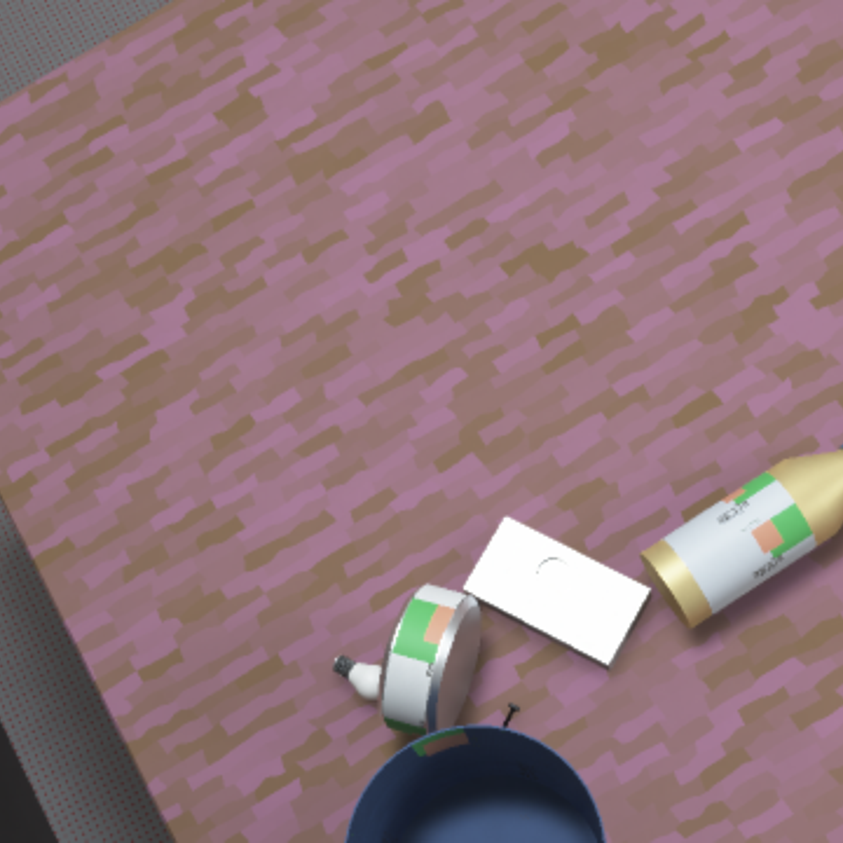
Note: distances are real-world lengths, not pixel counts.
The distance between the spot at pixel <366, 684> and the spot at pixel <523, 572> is 4 in.
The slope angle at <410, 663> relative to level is 17 deg.
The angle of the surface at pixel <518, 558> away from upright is 90 deg.
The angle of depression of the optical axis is 66 deg.
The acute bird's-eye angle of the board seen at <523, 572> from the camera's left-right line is 31 deg.
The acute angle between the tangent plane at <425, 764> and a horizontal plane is 85 deg.
